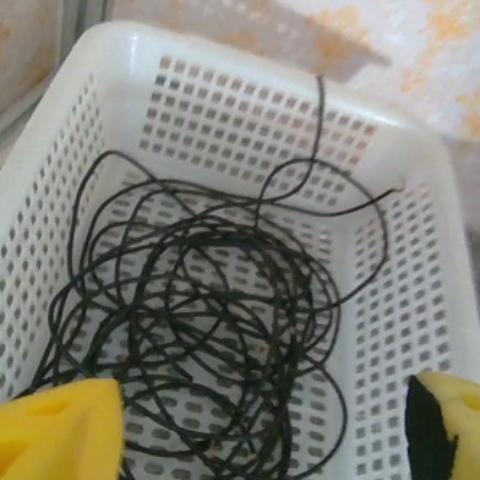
(1) Is 14cm more than the distance from the fingertips to the white basket @ (421, 266)? (yes/no)
Solution: no
